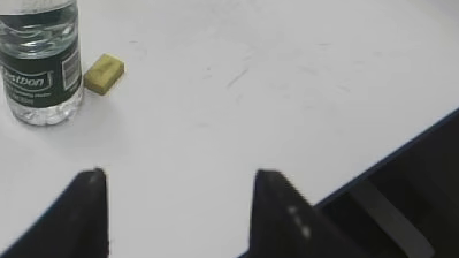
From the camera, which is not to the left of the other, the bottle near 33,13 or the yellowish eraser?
the yellowish eraser
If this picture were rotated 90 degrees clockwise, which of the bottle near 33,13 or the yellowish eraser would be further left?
the yellowish eraser
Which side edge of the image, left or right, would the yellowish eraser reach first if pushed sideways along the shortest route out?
left
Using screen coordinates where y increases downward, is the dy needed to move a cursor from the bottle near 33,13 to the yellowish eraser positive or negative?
positive
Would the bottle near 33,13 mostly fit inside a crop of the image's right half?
no
